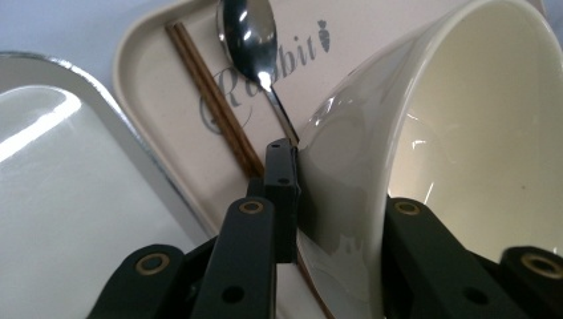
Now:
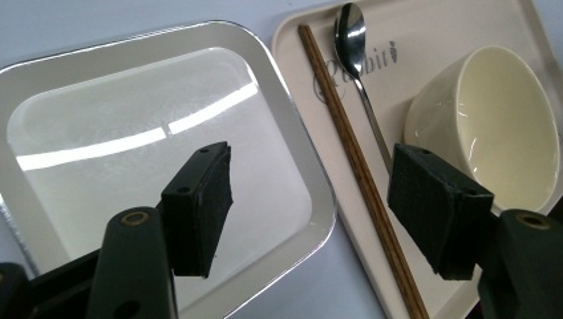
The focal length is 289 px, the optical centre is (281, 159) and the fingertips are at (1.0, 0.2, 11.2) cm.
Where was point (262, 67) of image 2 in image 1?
[100, 104]
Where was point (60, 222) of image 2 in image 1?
out of view
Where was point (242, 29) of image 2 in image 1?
[47, 58]
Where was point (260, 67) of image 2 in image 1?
[99, 104]
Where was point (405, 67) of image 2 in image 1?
[342, 55]
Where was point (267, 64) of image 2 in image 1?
[102, 100]
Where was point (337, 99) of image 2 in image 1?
[237, 126]
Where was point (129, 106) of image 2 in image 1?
out of view
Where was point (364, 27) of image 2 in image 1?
[271, 9]
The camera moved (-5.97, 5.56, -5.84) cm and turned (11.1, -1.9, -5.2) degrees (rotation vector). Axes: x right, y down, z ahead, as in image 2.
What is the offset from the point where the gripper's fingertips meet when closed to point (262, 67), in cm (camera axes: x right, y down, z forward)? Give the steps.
In image 1: (100, 104)
Lens distortion: small
Corrected for the turn = (100, 104) rotated by (-11.1, 1.9, 5.2) degrees = (120, 146)
Shift in x = 120 - 262 = -142 px
Pixels from centre = 120 - 281 = -161 px
Depth = (focal length * move right - pixels from centre * move ahead) / shift = (289 * (-5.97) - (-161) * (-5.84)) / (-142) = (-1725.33 - 940.24) / (-142) = -2665.57 / (-142) = 18.8 cm
Right of the camera = (x - centre x) * depth / focal length = (262 - 281) * 18.8 / 289 = -1.2 cm
Down from the camera = (y - centre y) * depth / focal length = (67 - 159) * 18.8 / 289 = -6.0 cm
Offset = (right, down, depth) - fingertips = (-1.2, -6.0, 18.8) - (1.0, 0.2, 11.2) = (-2.2, -6.2, 7.6) cm
Is that point where the fingertips would close? no
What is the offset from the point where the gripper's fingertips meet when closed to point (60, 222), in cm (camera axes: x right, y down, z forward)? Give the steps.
In image 1: out of view, so can't triangulate
Depth ≈ 14.0 cm
Right of the camera = (x - centre x) * depth / focal length = (60 - 281) * 14.0 / 289 = -10.7 cm
Down from the camera = (y - centre y) * depth / focal length = (222 - 159) * 14.0 / 289 = 3.1 cm
Offset = (right, down, depth) - fingertips = (-10.7, 3.1, 14.0) - (1.0, 0.2, 11.2) = (-11.7, 2.9, 2.8) cm
Is that point where the fingertips would close? no
